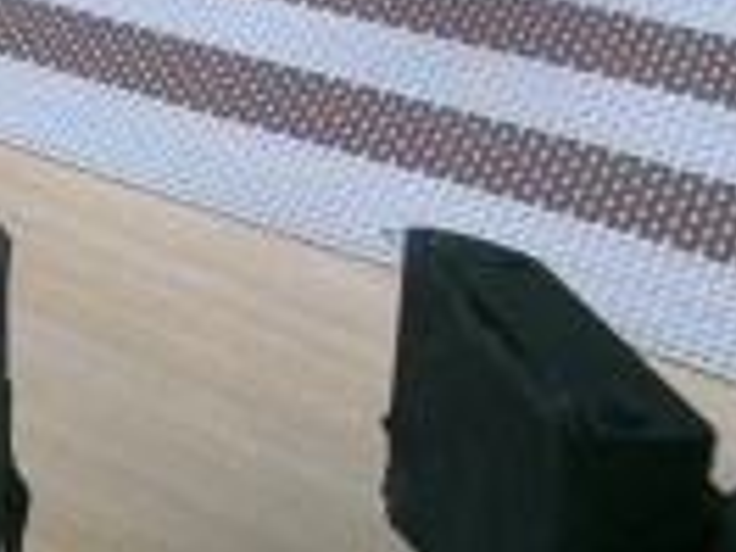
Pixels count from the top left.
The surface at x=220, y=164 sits 16.5 cm from the camera.
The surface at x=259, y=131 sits 16.8 cm from the camera.
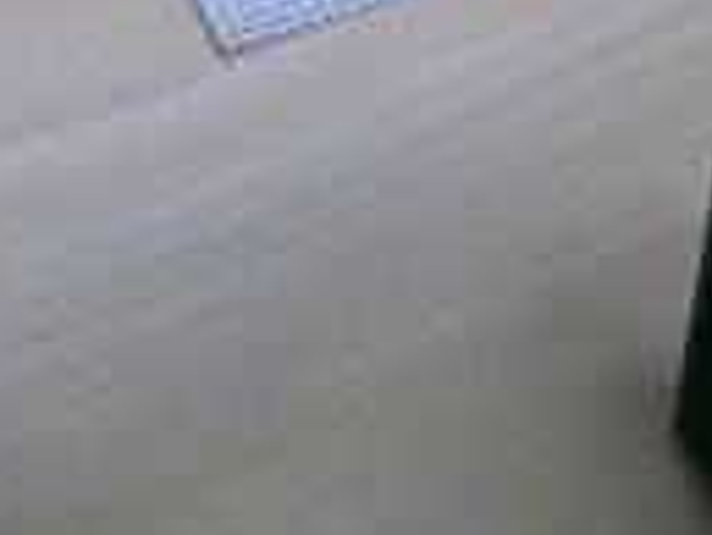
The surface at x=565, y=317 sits 11.3 cm from the camera.
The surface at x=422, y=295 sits 11.1 cm from the camera.
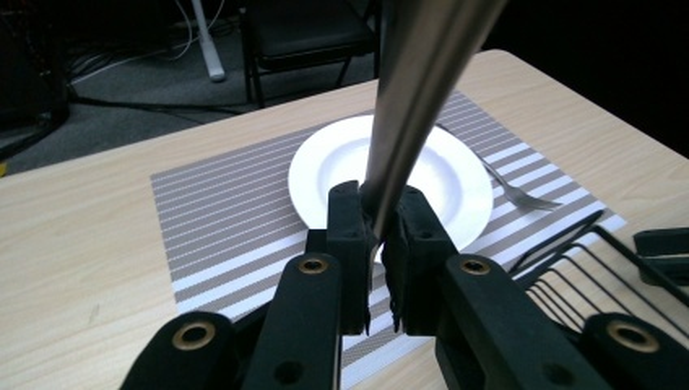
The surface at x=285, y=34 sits 109.5 cm from the camera.
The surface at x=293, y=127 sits 47.2 cm from the camera.
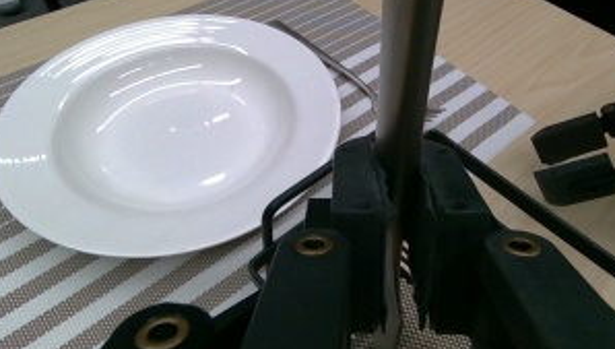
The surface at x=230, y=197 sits 27.6 cm from the camera.
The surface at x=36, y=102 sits 30.5 cm from the camera.
